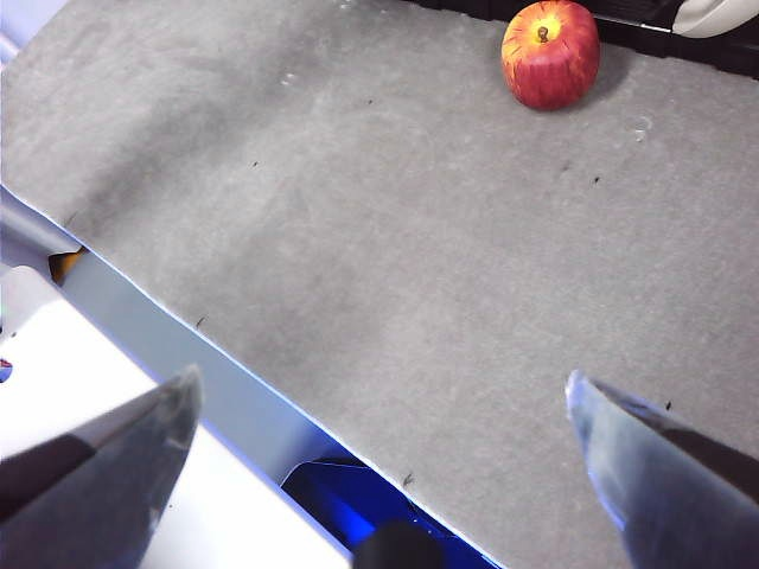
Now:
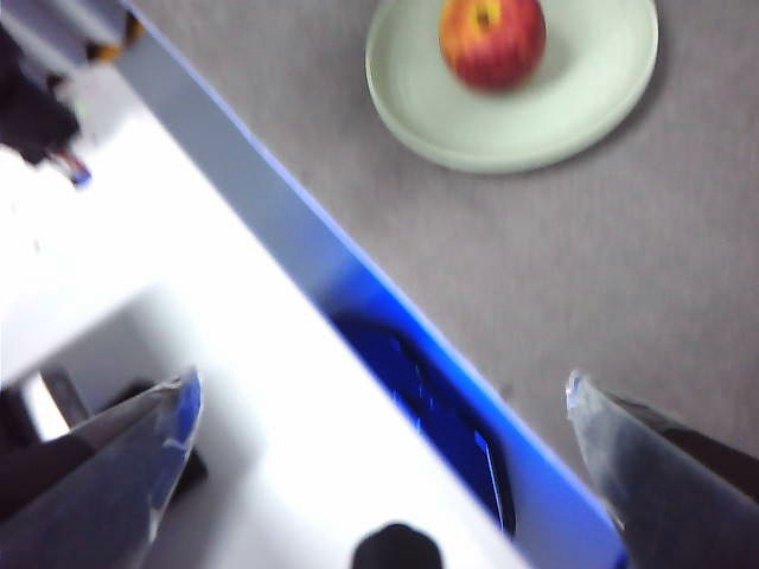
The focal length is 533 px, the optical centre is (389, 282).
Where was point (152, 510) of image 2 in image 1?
on the gripper
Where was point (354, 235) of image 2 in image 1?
[249, 364]
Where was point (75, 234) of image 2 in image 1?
[2, 429]
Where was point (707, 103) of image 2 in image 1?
[519, 179]
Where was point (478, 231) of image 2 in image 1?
[356, 333]
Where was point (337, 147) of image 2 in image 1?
[226, 291]
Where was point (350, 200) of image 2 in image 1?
[242, 334]
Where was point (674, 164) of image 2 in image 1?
[504, 234]
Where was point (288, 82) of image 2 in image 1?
[179, 247]
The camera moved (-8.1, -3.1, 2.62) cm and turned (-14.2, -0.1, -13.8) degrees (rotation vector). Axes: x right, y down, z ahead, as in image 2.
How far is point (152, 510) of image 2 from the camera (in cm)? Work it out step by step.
Same point in image 1: it moves with the camera, so can't triangulate
Estimated depth: about 10.6 cm
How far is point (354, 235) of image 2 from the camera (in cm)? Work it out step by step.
Same point in image 1: (249, 364)
Lens distortion: small
With the camera's turn undone = (249, 364) rotated by (14.2, 0.1, 13.8) degrees = (250, 197)
Parallax in x = 250 - 354 = -104 px
Pixels from centre = 250 - 389 = -139 px
Depth = (focal length * move right - pixels from centre * move ahead) / parallax = (533 * (-8.1) - (-139) * 2.62) / (-104) = (-4317.3 - (-364.18)) / (-104) = -3953.12 / (-104) = 38.0 cm
